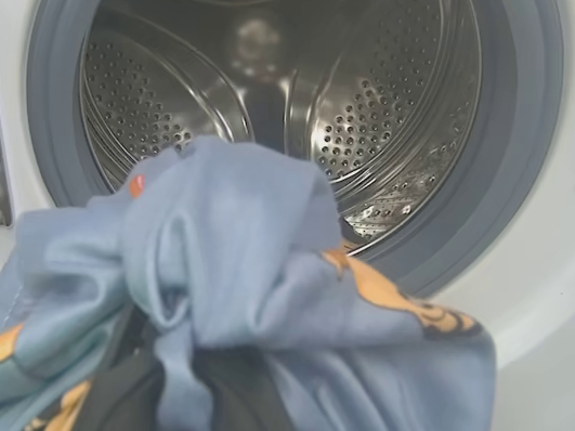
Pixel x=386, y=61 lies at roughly 66.8 centimeters from the camera.
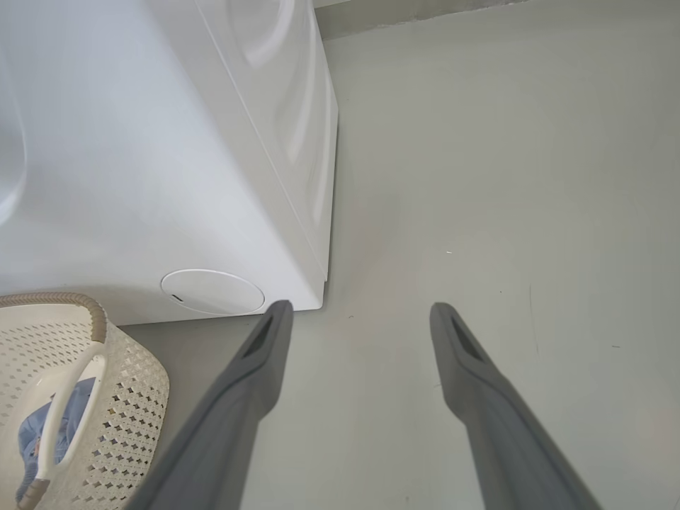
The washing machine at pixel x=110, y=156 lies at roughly 22.3 centimeters from the camera.
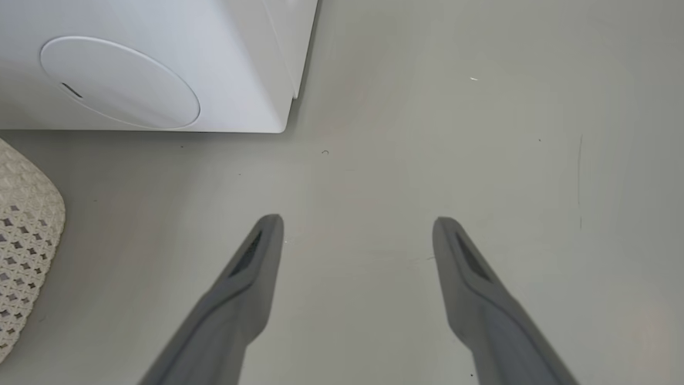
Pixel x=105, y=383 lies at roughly 27.3 centimeters from the camera.
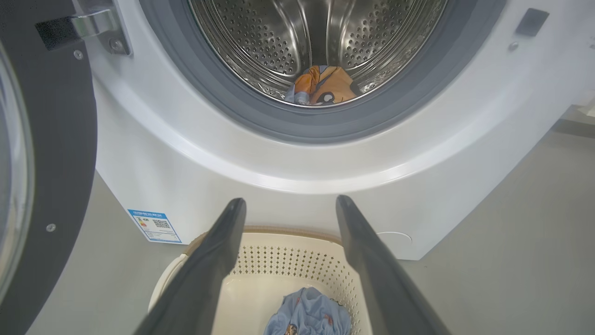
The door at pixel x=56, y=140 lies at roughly 17.4 centimeters from the camera.
